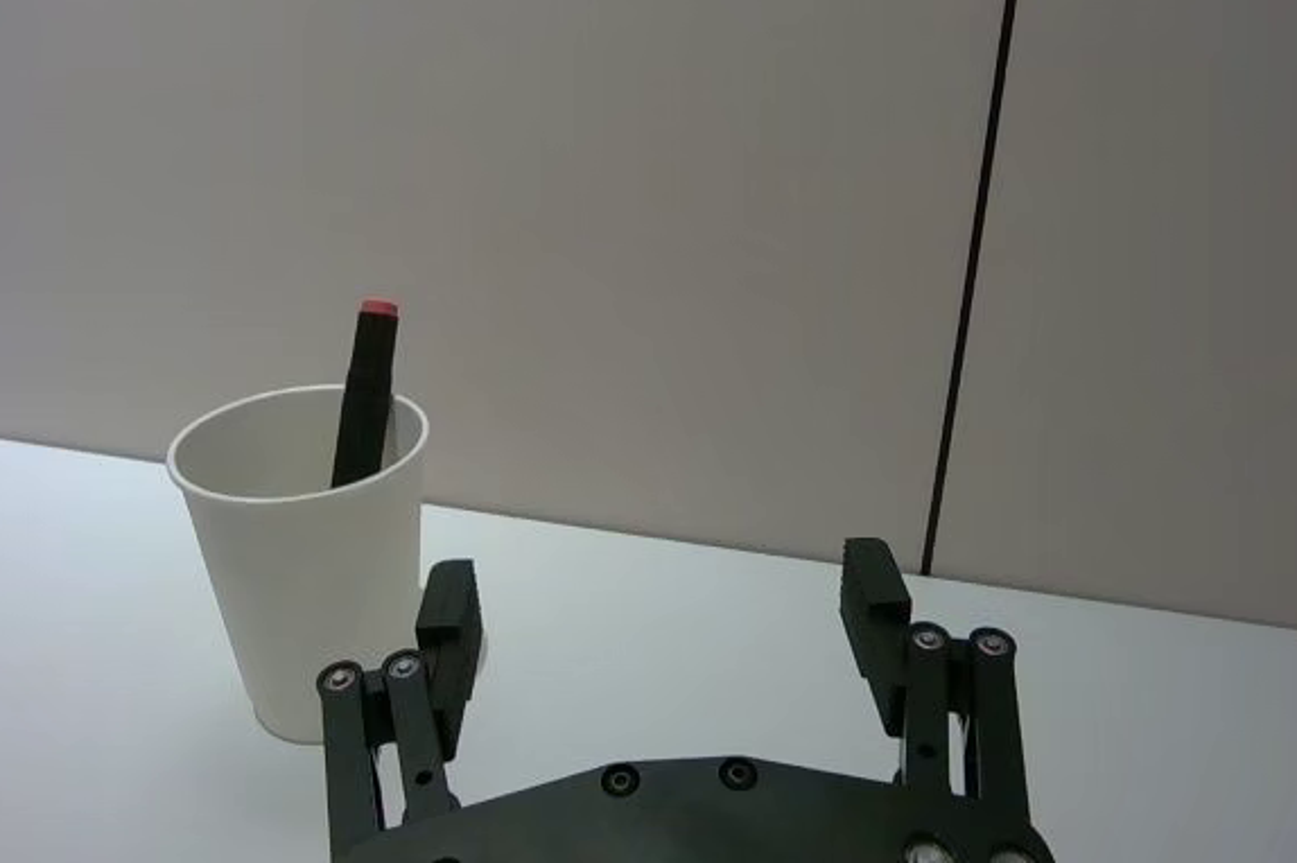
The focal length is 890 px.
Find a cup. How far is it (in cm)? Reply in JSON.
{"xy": [306, 570], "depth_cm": 29.1}
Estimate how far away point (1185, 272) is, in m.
0.368
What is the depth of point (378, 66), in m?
0.412
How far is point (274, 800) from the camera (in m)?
0.309
